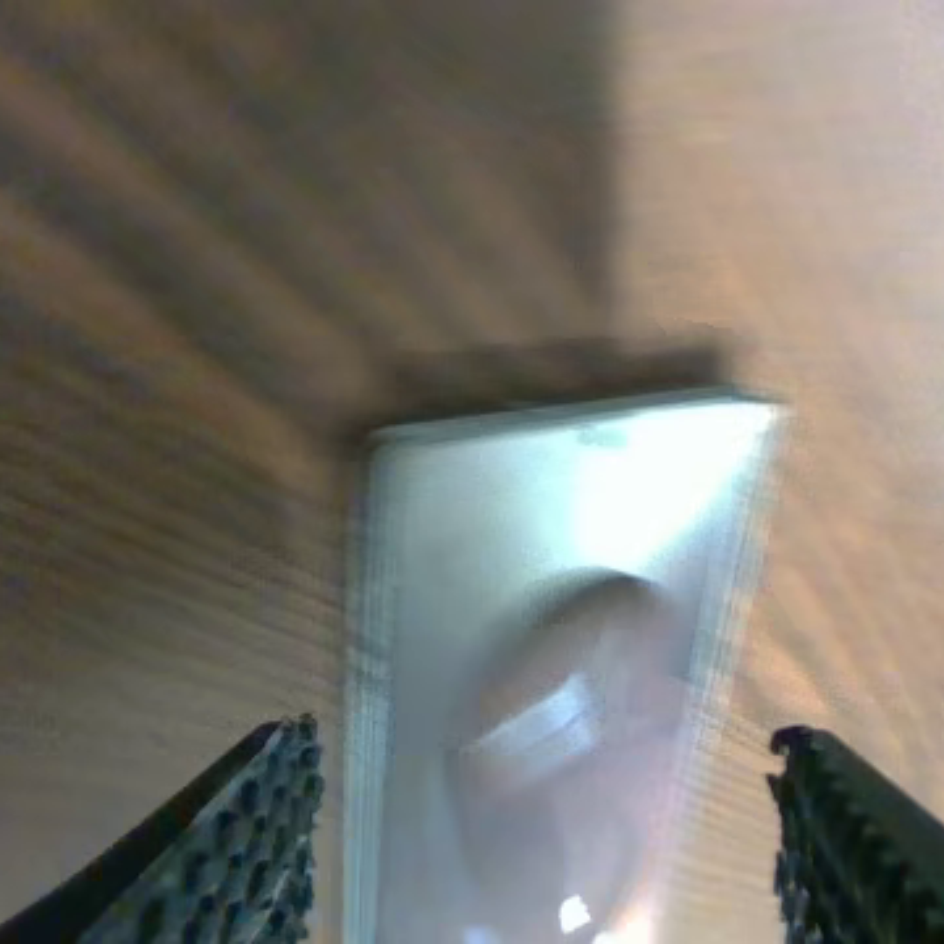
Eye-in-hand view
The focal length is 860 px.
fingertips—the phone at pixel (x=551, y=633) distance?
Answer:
approximately 58 mm
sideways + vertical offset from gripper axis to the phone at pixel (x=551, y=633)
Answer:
3 mm to the left; 21 mm down
